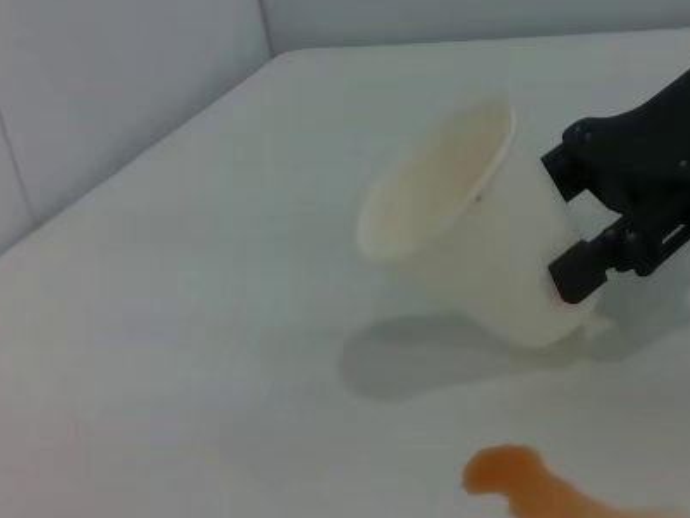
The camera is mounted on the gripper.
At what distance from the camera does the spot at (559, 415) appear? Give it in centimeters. 40.1
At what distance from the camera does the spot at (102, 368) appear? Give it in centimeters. 47.9
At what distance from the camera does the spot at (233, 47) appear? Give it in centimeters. 87.5
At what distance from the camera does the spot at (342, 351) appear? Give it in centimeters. 46.4
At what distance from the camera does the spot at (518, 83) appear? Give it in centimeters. 77.7
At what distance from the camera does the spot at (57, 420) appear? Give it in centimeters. 44.4
